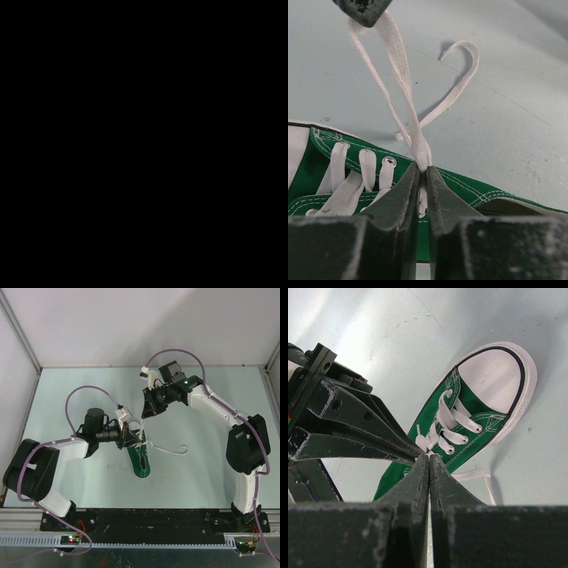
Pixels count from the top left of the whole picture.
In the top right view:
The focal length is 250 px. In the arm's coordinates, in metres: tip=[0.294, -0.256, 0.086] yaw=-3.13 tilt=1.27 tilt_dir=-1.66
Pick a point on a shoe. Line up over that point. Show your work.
Shoe: at (316, 170)
Spot straight below the gripper: (395, 192)
Error right in the picture ≈ -0.062 m
Error up in the picture ≈ 0.004 m
Picture right, in the arm's axes = (cos(yaw), sin(yaw)) = (cos(-3.13), sin(-3.13)) = (-1.000, -0.012)
Picture up, in the arm's axes = (-sin(yaw), cos(yaw)) = (0.012, -1.000)
Move = error right × picture right + error up × picture up = -0.062 × (-1.000, -0.012) + 0.004 × (0.012, -1.000) = (0.062, -0.003) m
New position = tip + move = (0.294, -0.256) + (0.062, -0.003) = (0.356, -0.259) m
Distance to move = √(0.062² + (-0.003)²) = 0.062 m
Lined up before moving (within 0.02 m)? 0.062 ≥ 0.02, so no
